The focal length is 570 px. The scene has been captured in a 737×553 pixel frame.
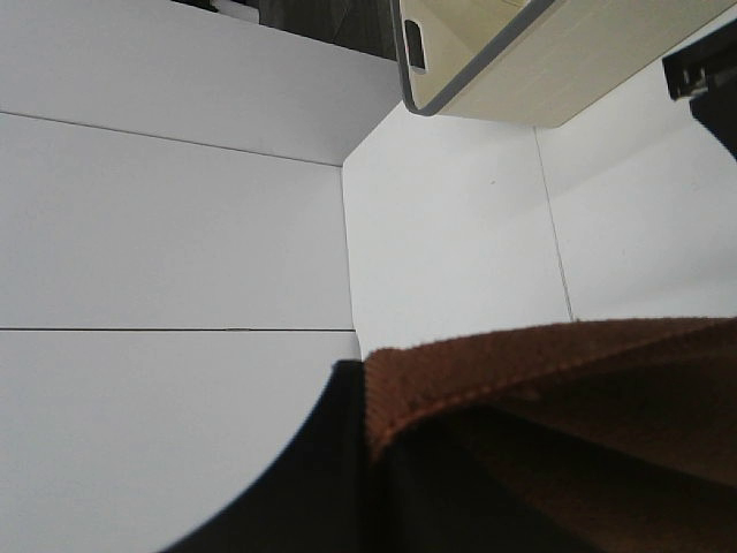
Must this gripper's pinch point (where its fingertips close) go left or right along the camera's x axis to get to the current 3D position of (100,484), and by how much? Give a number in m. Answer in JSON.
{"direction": "left", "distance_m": 0.413}

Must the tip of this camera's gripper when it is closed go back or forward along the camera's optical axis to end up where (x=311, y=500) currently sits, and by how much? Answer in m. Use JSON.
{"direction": "back", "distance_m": 0.052}

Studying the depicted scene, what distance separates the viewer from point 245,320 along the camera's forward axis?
3.541ft

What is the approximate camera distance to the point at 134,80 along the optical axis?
1118mm

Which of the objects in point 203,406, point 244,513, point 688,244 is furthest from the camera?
point 203,406

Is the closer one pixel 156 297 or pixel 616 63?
pixel 616 63

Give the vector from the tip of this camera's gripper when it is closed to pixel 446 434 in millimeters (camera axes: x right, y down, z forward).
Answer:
(12, -4, -34)

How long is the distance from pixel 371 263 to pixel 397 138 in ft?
0.832

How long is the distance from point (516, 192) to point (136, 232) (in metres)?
0.669

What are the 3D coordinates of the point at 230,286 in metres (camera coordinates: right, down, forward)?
(-0.258, 0.066, 1.085)

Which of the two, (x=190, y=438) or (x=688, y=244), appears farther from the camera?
(x=190, y=438)

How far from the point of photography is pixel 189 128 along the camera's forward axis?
1141 millimetres

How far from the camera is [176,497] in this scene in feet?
3.080

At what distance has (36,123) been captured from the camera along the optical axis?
39.66 inches

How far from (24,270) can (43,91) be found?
1.094 feet

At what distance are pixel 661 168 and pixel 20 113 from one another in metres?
1.006

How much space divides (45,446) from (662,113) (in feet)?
3.122

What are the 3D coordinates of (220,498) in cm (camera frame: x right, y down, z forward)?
(-24.7, 41.8, 97.1)

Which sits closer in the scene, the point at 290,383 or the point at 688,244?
the point at 688,244

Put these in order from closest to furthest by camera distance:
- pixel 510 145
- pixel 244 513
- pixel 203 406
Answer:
pixel 244 513 → pixel 510 145 → pixel 203 406

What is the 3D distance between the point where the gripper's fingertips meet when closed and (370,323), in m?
1.035

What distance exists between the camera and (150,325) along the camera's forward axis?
994 millimetres

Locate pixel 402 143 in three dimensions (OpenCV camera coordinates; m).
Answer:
(0.068, -0.203, 1.068)

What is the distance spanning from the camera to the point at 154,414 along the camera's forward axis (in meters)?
0.957

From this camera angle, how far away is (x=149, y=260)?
3.365ft

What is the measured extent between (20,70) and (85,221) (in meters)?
0.300

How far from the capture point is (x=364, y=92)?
1396 millimetres
